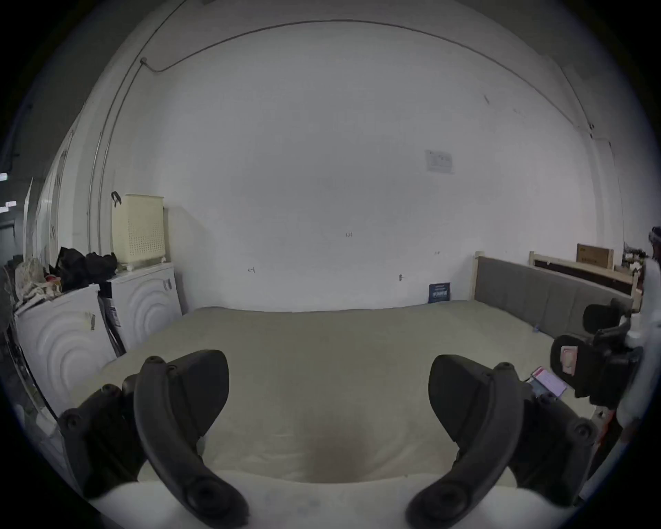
How much distance lies between the spot at (223,237) and the spot at (349,167), point to point (cm)? -> about 94.4 centimeters
Estimate the distance from the camera to the spot at (223,237). Answer in cm. -> about 118.4 centimeters
What is the distance between the camera and the spot at (205,270) (cm)? -> about 122.1 centimeters
What is the distance between the spot at (199,231) and the spot at (240,399), measured point to point (cm)? -> about 117.5 centimeters
